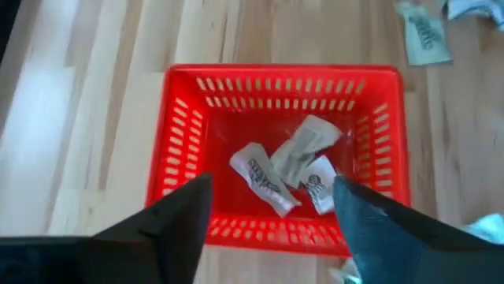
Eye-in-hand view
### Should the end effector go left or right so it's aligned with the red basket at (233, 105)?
left

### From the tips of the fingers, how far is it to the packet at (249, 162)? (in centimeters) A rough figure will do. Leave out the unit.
9

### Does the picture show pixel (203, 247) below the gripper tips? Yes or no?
Yes

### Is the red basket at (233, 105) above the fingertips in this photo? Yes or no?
Yes

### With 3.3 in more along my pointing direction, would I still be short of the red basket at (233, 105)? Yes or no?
Yes

